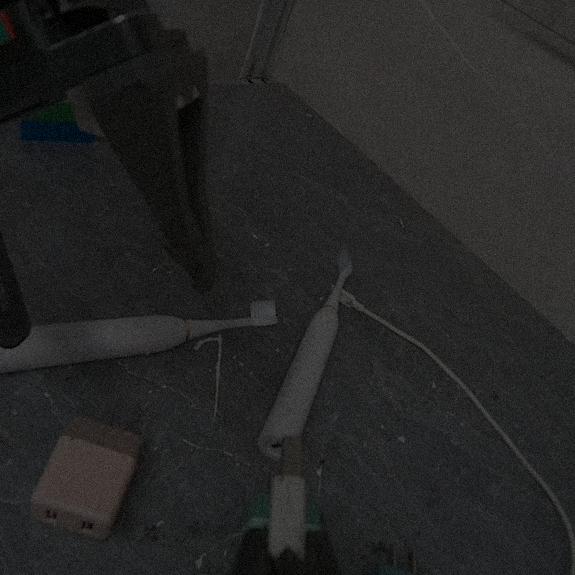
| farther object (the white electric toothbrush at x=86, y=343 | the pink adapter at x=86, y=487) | the white electric toothbrush |
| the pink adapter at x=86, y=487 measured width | 4 centimetres |
